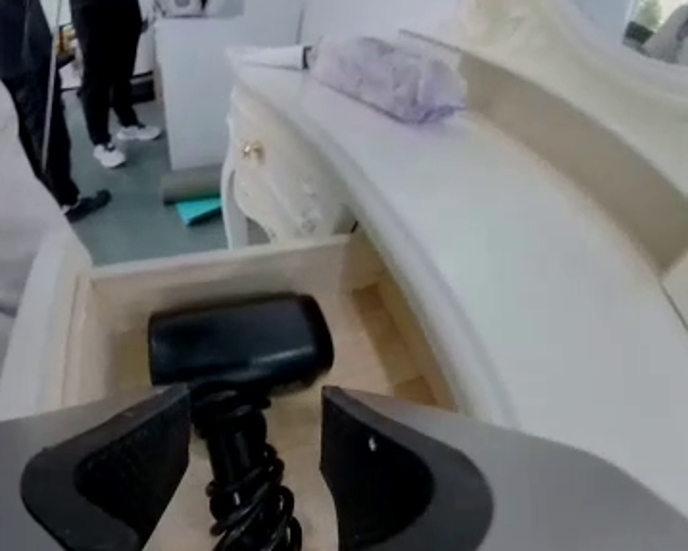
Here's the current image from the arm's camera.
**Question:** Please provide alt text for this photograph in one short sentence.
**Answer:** A black hair dryer with its cord wrapped around the handle is positioned between gripper jaws above an open drawer.

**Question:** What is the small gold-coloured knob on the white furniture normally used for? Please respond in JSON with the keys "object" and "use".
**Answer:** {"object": "knob", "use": "pulling a drawer open and pushing it closed"}

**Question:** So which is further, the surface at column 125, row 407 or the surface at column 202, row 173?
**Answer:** the surface at column 202, row 173

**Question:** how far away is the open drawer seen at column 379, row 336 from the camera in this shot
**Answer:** 29 centimetres

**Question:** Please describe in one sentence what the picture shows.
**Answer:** The picture shows a black hair dryer between two gripper jaws at an open drawer of a white dressing table, with a purple object on the tabletop and people standing in the background.

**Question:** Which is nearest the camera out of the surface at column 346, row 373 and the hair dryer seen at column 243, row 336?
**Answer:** the hair dryer seen at column 243, row 336

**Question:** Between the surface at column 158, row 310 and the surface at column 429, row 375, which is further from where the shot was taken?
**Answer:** the surface at column 429, row 375

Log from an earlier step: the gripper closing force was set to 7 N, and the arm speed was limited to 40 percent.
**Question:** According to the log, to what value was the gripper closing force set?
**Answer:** It was set to 7 N.

